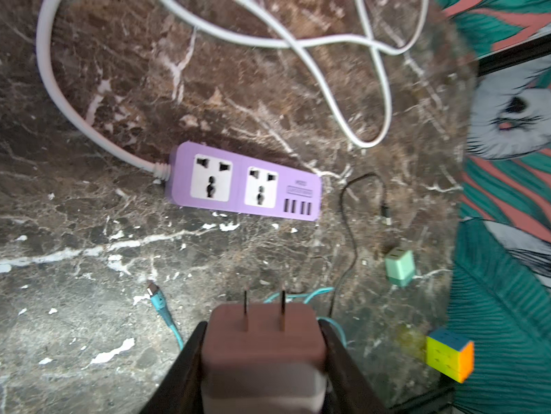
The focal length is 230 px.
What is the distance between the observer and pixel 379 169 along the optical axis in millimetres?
378

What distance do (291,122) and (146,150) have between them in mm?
161

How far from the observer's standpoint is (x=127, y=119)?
0.594 feet

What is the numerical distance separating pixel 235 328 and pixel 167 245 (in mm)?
149

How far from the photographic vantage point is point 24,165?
0.148 metres

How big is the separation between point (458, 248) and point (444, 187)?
20.0cm

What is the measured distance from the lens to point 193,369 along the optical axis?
0.069m

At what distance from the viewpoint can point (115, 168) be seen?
0.179m

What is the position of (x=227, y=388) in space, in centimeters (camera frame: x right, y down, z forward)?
(-1.5, 5.2, 7.2)

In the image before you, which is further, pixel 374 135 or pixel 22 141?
pixel 374 135

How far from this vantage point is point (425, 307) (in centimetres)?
48.4

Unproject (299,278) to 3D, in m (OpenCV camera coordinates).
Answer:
(0.029, 0.083, 0.294)

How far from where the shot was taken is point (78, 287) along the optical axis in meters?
0.170

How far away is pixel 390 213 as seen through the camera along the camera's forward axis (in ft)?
1.308

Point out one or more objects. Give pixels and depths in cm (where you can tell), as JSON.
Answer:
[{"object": "pink adapter", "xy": [261, 343], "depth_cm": 7.6}, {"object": "mint-green adapter", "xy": [400, 267], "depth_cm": 37.9}, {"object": "teal cable", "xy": [162, 304]}, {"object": "black cable", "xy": [386, 214]}]

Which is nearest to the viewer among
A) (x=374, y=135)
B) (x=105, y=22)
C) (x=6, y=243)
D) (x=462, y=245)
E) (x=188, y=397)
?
(x=188, y=397)

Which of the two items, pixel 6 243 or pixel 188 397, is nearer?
pixel 188 397
